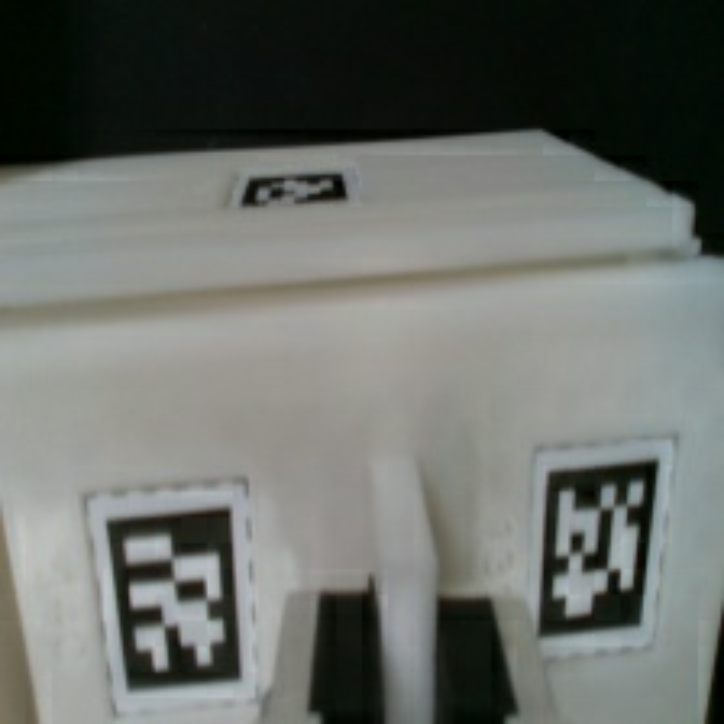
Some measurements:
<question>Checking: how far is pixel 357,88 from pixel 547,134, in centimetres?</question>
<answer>5.0 cm</answer>
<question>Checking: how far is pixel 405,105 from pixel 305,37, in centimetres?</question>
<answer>2.6 cm</answer>
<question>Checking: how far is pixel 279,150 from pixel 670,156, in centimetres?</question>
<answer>10.5 cm</answer>
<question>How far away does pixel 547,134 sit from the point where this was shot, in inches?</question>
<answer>5.3 in</answer>
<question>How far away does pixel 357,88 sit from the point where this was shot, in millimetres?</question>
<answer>126 mm</answer>
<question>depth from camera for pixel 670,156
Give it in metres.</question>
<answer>0.139 m</answer>
